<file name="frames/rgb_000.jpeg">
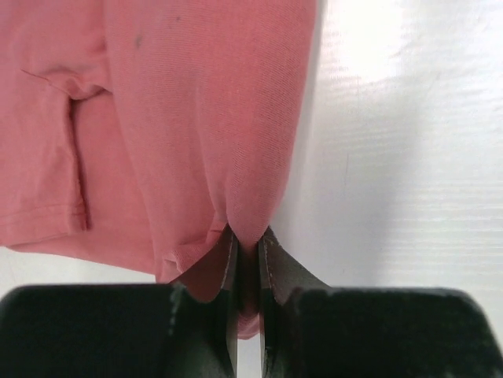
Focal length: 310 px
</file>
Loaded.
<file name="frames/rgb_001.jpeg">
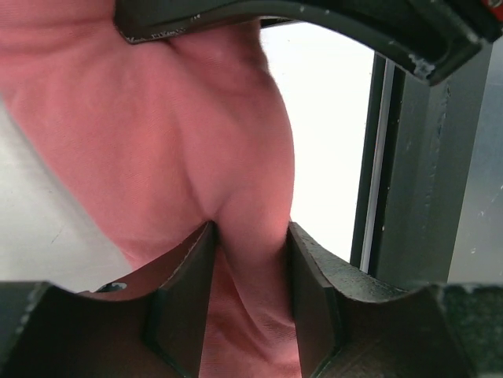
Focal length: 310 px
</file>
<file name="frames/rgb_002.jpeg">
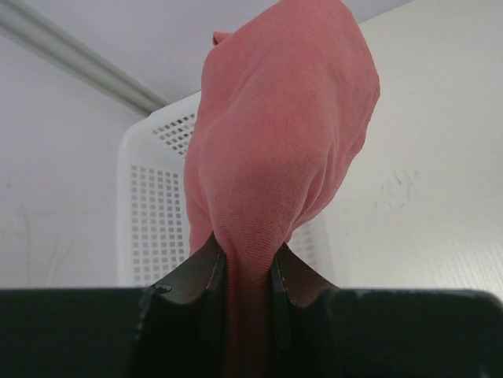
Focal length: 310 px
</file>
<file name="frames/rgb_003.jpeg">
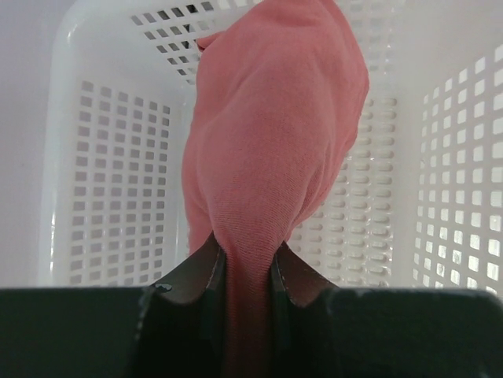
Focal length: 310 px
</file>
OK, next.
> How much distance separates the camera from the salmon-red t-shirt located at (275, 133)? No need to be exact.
12 centimetres.
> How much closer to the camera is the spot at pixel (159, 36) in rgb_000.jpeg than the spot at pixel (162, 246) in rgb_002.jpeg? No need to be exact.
29 centimetres.
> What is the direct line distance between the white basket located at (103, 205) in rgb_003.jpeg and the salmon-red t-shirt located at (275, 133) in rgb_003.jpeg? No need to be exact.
17 centimetres.
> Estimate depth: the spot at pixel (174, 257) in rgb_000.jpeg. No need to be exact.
16 centimetres.
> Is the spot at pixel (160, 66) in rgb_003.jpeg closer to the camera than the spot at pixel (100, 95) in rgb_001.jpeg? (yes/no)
No.
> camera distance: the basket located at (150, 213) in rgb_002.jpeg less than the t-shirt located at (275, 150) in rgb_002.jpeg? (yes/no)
No.
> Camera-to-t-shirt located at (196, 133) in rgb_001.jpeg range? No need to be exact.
13 centimetres.
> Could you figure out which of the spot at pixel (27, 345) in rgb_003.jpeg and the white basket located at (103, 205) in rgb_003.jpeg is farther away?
The white basket located at (103, 205) in rgb_003.jpeg.
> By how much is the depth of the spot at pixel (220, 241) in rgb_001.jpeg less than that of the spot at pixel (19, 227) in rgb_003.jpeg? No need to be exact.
6 centimetres.
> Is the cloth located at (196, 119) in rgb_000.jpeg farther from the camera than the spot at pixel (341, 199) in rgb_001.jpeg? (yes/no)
No.
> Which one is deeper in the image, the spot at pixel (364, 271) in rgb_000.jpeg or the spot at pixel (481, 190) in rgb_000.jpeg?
The spot at pixel (364, 271) in rgb_000.jpeg.
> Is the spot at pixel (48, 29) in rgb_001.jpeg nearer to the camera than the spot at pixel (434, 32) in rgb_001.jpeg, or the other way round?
The spot at pixel (434, 32) in rgb_001.jpeg.
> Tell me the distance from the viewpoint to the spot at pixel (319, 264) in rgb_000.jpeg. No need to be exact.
17 centimetres.
